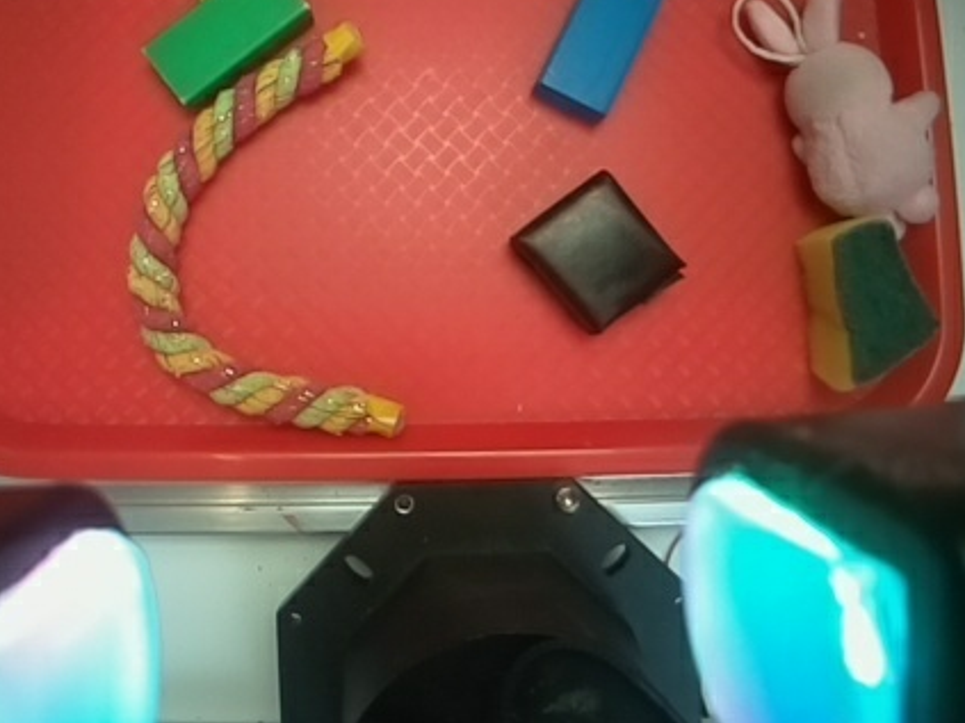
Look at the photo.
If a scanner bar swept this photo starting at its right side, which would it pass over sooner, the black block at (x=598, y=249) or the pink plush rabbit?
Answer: the pink plush rabbit
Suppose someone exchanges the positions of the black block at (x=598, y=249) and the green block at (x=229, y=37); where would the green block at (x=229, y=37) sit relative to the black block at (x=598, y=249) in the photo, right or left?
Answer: right
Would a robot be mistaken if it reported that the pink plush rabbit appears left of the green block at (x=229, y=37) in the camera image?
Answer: yes
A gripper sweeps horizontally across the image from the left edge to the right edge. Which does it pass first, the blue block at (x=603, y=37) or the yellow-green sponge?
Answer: the blue block
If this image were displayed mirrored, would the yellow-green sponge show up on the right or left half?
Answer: left
